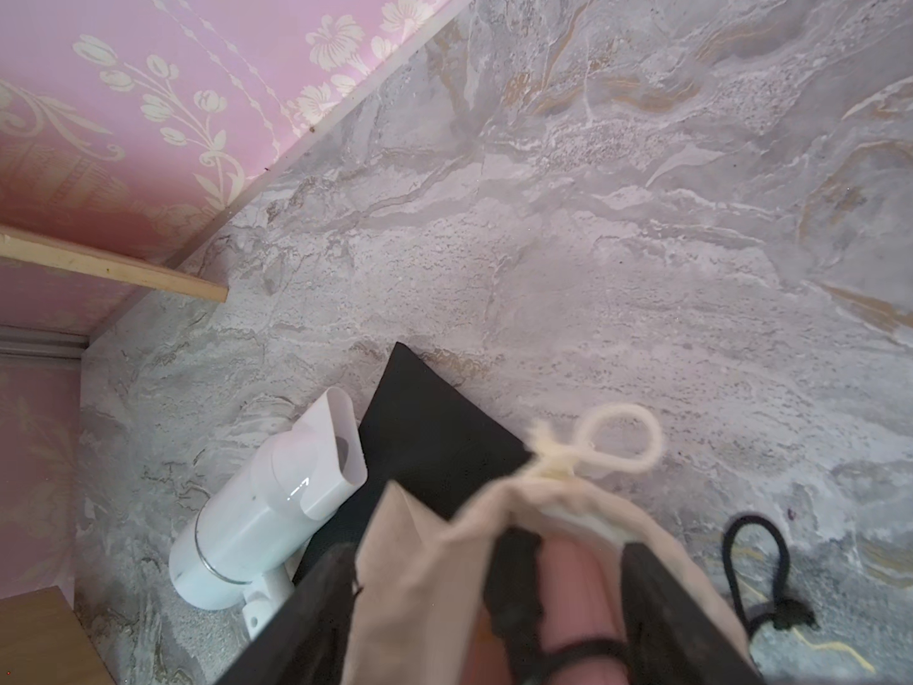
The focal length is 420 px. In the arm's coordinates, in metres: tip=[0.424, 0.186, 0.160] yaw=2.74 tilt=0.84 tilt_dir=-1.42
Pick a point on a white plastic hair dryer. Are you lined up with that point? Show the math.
White plastic hair dryer: pixel (281, 496)
Spot straight below the gripper: (628, 494)
Gap right in the picture ≈ -0.191 m
Gap up in the picture ≈ -0.009 m
Picture right, in the arm's axes = (cos(yaw), sin(yaw)) = (cos(2.74), sin(2.74)) = (-0.920, 0.391)
Picture up, in the arm's axes = (-sin(yaw), cos(yaw)) = (-0.391, -0.920)
Move = gap right × picture right + gap up × picture up = -0.191 × (-0.920, 0.391) + (-0.009) × (-0.391, -0.920) = (0.179, -0.066) m
Goal = tip + move = (0.424, 0.186) + (0.179, -0.066) = (0.603, 0.120) m
Distance to move = √(0.179² + (-0.066)²) = 0.191 m
Lined up (within 0.02 m)? 0.191 ≥ 0.02, so no
